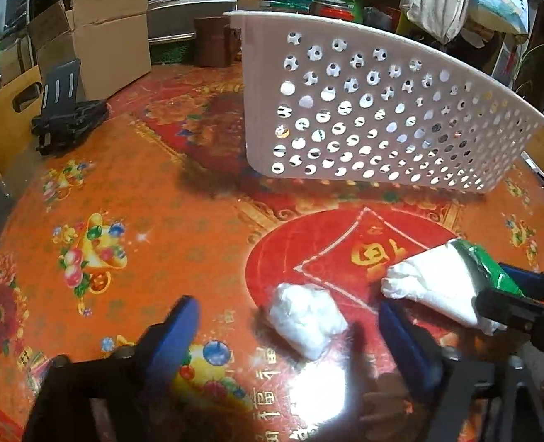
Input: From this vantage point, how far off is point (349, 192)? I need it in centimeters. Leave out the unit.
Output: 19.8
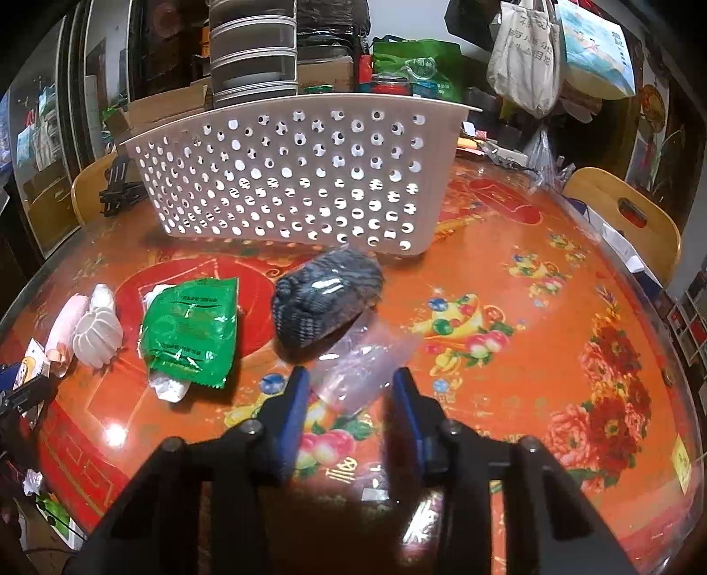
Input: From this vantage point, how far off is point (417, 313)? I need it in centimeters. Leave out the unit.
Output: 17.3
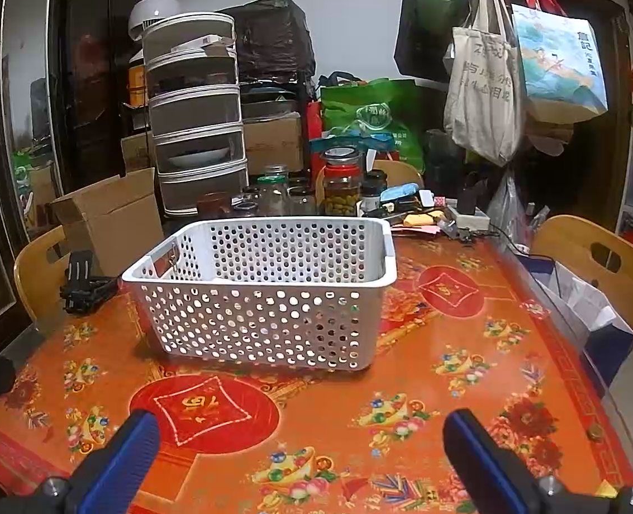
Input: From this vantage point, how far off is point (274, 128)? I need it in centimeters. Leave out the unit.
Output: 115.4
